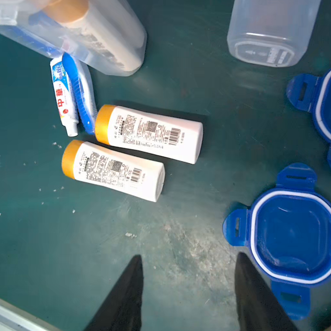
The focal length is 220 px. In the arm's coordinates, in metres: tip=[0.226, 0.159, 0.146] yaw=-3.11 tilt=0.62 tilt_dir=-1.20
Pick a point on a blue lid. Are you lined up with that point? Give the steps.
Blue lid: at (295, 236)
Spot straight below the gripper: (215, 214)
Error right in the picture ≈ 0.076 m
Error up in the picture ≈ -0.016 m
Picture right, in the arm's axes = (cos(yaw), sin(yaw)) = (cos(-3.11), sin(-3.11)) = (-1.000, -0.032)
Picture up, in the arm's axes = (-sin(yaw), cos(yaw)) = (0.032, -1.000)
Move = error right × picture right + error up × picture up = 0.076 × (-1.000, -0.032) + (-0.016) × (0.032, -1.000) = (-0.077, 0.014) m
Target = tip + move = (0.226, 0.159) + (-0.077, 0.014) = (0.149, 0.173) m
Distance to move = √((-0.077)² + 0.014²) = 0.078 m
Lined up (within 0.02 m)? 0.078 ≥ 0.02, so no
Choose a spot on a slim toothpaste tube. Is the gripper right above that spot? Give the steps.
Slim toothpaste tube: at (63, 98)
Spot straight below the gripper: (215, 214)
Error right in the picture ≈ -0.177 m
Error up in the picture ≈ 0.121 m
Picture right, in the arm's axes = (cos(yaw), sin(yaw)) = (cos(-3.11), sin(-3.11)) = (-1.000, -0.032)
Picture up, in the arm's axes = (-sin(yaw), cos(yaw)) = (0.032, -1.000)
Move = error right × picture right + error up × picture up = -0.177 × (-1.000, -0.032) + 0.121 × (0.032, -1.000) = (0.181, -0.115) m
Target = tip + move = (0.226, 0.159) + (0.181, -0.115) = (0.407, 0.044) m
Distance to move = √(0.181² + (-0.115)²) = 0.214 m
Lined up (within 0.02 m)? 0.214 ≥ 0.02, so no
